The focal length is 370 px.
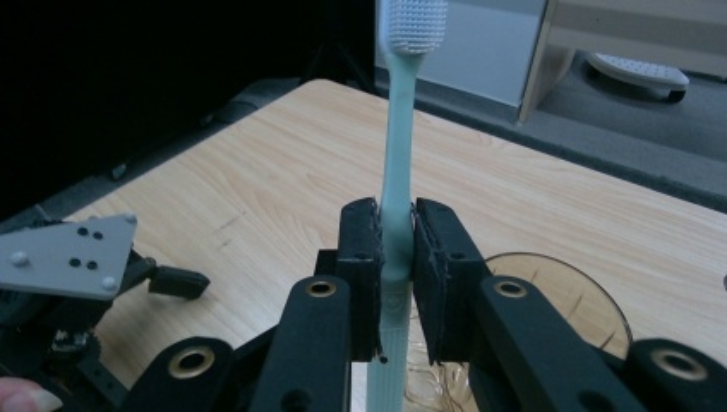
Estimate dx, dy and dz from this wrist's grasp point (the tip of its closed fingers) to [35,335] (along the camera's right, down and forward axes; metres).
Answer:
(-0.178, 0.060, 0.078)

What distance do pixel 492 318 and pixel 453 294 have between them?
0.48 inches

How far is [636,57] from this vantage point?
120.6 cm

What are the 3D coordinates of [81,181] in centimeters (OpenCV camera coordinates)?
(-99.3, -8.7, 130.5)

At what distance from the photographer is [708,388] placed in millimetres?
50

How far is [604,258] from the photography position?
314mm

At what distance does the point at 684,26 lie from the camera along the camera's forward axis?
1.09m

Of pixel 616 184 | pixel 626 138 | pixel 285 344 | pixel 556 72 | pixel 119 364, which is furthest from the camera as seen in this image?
pixel 556 72

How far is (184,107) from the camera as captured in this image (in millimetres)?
1413

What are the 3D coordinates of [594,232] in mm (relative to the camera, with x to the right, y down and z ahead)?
(209, 24, 336)

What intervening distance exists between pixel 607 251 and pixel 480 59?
134.9cm

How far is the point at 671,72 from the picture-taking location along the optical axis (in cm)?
162.7

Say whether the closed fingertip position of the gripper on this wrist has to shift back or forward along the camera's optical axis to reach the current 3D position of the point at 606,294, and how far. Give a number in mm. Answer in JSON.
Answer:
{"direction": "forward", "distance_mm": 66}

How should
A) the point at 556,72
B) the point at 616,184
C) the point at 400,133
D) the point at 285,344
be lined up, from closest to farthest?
the point at 285,344 → the point at 400,133 → the point at 616,184 → the point at 556,72

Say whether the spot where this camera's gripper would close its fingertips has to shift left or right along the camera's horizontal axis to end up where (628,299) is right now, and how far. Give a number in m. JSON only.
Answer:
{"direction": "right", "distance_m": 0.196}

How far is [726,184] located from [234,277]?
1623mm

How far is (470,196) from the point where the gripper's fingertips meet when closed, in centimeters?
28.5

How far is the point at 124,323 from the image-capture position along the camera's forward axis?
29.5 centimetres

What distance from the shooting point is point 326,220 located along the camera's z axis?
36.3 centimetres

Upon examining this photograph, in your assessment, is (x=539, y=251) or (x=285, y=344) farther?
(x=539, y=251)

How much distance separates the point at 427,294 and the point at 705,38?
1.48 m

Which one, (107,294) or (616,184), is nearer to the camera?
(107,294)

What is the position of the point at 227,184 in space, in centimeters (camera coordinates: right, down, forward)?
(-15.0, -2.4, 41.3)

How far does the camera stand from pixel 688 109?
62.24 inches

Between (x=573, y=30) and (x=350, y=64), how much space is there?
82.3 cm

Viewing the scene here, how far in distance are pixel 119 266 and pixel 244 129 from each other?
0.33 m

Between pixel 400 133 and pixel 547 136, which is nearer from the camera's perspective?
pixel 400 133
